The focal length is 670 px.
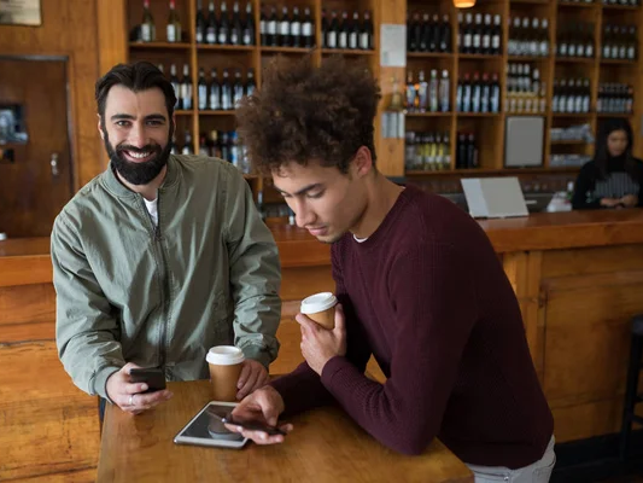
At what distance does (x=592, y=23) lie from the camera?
20.6 feet

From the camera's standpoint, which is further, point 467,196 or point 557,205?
point 557,205

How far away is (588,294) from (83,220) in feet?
7.17

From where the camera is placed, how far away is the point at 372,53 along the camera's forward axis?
214 inches

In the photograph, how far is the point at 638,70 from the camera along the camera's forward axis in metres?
6.45

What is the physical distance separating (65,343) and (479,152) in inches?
207

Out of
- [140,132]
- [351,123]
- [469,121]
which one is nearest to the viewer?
[351,123]

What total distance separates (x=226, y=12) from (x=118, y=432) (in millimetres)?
4505

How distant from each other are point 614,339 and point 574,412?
0.37 m

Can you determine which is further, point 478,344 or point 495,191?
point 495,191

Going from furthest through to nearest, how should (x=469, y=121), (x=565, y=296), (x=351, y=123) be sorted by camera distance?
(x=469, y=121) → (x=565, y=296) → (x=351, y=123)

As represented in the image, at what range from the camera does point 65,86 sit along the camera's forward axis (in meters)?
5.00

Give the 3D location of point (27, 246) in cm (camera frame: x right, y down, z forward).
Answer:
(-102, 2, 233)

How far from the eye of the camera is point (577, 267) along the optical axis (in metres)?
2.94

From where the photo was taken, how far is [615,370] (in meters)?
3.05

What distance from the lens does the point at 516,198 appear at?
10.4 feet

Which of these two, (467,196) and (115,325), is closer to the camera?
(115,325)

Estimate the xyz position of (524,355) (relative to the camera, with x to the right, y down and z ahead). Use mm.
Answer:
(376, 212, 1250)

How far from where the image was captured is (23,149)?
507cm

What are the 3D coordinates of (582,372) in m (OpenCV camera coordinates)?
(1.16, 0.58, 2.99)

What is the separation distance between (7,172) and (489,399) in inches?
187

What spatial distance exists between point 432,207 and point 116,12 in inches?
166

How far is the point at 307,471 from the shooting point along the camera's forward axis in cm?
111
